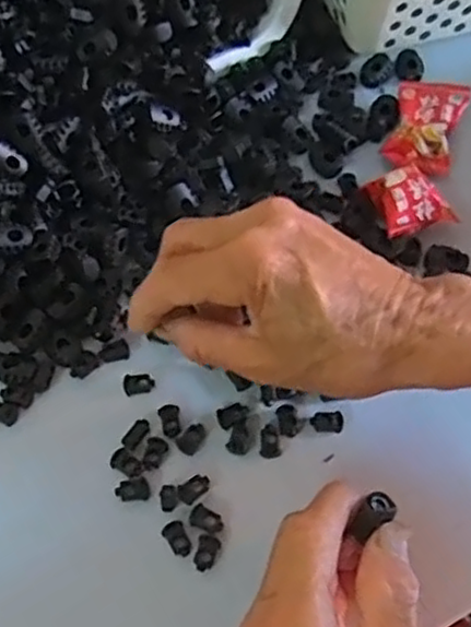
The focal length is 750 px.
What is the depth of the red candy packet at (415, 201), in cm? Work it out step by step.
Opposite edges: (391, 169), (423, 229)
True size ≈ 3.6 cm
Apparent size = √((423 - 391)² + (229 - 169)²) = 68 px
Distance = focal length · true size / apparent size = 750 · 3.6 / 68 = 39.7 cm
